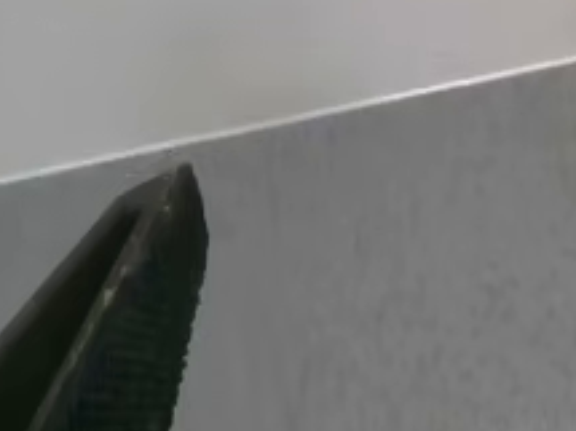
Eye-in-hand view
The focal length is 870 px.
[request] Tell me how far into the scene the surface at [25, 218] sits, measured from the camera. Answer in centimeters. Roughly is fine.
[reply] 67 centimeters.
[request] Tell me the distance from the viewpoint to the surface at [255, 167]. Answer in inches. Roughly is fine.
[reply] I'd estimate 26 inches.
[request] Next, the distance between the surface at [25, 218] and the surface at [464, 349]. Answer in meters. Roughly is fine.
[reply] Around 0.35 meters, point to point.
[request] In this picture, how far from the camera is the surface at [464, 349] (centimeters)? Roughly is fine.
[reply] It's about 49 centimeters away.
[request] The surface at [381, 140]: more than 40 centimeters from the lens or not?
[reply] Yes.
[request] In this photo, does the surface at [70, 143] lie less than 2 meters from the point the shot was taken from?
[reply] Yes.
